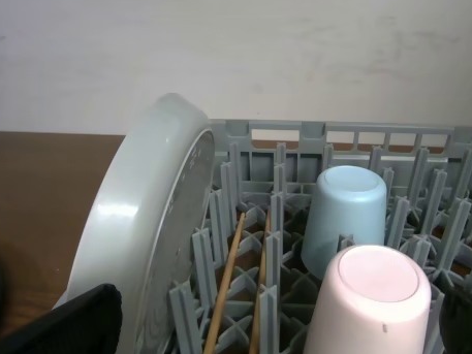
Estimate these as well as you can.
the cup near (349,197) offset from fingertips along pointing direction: 6.3 inches.
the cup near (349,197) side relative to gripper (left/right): Right.
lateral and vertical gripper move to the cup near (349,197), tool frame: Right 2.1 inches; down 1.9 inches.
